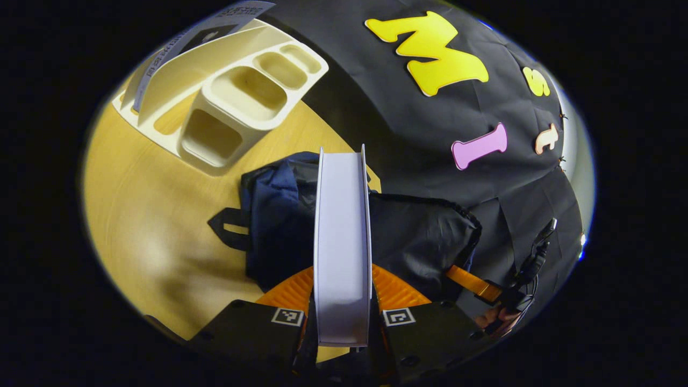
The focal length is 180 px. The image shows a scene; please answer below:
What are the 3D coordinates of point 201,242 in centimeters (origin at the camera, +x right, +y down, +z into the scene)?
(-18.9, 6.9, 15.9)

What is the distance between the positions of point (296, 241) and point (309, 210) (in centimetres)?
7.1

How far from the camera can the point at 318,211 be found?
0.126 metres

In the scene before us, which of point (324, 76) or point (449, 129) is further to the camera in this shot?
point (449, 129)

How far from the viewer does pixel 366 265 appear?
0.107m

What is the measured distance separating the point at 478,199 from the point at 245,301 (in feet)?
3.420

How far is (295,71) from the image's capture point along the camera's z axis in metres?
0.174

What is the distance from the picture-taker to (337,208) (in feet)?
0.421

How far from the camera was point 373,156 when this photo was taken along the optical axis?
64.5 centimetres

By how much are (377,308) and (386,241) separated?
16.8 cm

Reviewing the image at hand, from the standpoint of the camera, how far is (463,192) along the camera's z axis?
0.732 meters

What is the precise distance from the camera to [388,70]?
33.1cm

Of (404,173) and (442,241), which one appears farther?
(404,173)

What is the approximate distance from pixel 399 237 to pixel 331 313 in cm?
17.1

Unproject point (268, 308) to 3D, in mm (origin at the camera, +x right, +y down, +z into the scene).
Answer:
(-38, 65, 62)

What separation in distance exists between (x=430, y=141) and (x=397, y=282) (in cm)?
57.5

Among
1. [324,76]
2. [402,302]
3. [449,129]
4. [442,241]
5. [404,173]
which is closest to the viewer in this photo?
[402,302]

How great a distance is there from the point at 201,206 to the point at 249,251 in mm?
101

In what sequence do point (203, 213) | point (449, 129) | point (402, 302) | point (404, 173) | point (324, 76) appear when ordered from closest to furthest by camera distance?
point (402, 302), point (203, 213), point (324, 76), point (449, 129), point (404, 173)

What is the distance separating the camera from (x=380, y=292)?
93mm

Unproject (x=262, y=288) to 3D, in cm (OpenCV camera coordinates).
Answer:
(-12.7, 16.4, 20.7)

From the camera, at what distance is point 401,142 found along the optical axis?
0.550m
